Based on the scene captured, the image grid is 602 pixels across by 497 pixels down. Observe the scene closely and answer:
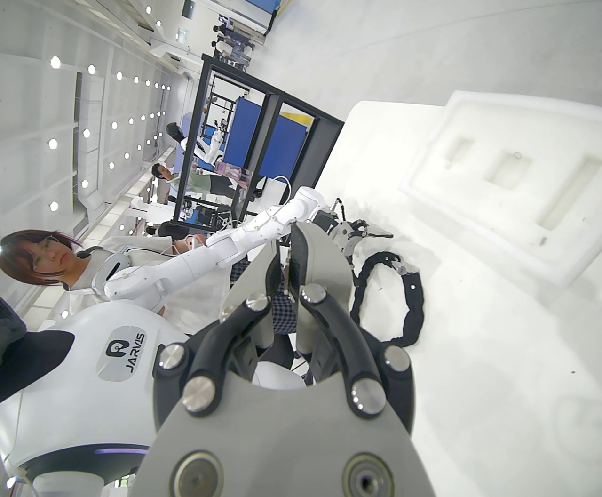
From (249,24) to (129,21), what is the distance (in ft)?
8.313

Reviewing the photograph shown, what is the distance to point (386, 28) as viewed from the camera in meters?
1.540

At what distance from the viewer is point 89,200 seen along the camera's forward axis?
14.797ft

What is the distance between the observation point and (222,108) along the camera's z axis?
3849mm

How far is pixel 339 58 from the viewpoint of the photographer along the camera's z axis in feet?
6.653

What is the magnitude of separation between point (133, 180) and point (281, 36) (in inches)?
183.12

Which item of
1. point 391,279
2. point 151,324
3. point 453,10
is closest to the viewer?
point 151,324

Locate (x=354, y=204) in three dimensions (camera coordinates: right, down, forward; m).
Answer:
(0.179, -0.103, 0.653)

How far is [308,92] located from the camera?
2472 mm

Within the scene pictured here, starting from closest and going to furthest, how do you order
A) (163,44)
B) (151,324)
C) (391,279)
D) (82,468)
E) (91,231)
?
1. (82,468)
2. (151,324)
3. (391,279)
4. (91,231)
5. (163,44)

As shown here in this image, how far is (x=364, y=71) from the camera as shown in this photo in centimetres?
167.8

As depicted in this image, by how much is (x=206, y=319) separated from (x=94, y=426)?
566 mm

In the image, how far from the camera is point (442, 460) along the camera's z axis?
1.064 ft

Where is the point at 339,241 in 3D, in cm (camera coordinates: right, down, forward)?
(10.1, 0.4, 49.7)

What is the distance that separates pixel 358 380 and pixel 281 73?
427.5 centimetres

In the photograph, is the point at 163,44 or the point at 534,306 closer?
the point at 534,306

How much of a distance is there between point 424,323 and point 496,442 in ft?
0.614

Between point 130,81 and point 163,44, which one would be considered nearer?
point 130,81

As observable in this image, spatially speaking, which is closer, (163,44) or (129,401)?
(129,401)

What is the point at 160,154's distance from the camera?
5.643 metres

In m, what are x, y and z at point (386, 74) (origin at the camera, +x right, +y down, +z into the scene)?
(0.640, -1.126, 1.464)

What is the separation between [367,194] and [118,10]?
20.872 ft

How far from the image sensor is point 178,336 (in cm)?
45.8
